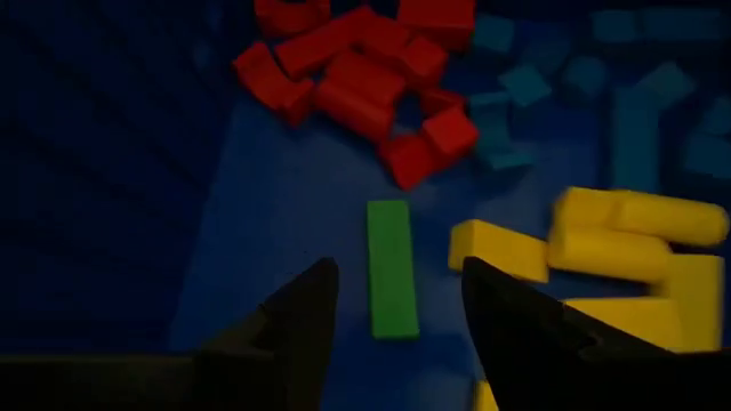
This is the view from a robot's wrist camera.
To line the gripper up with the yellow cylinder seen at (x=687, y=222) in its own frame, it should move 19 centimetres to the right and 3 centimetres down.
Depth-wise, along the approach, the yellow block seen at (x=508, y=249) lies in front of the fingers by 12 centimetres.
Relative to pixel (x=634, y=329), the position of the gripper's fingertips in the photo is higher.
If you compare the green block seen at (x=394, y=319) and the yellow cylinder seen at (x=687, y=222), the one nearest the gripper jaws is the green block.
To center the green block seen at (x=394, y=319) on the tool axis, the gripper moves 1 centimetre to the right and 9 centimetres down.
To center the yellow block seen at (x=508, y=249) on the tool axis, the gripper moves 8 centimetres to the right and 5 centimetres down.
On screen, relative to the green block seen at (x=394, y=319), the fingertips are higher.
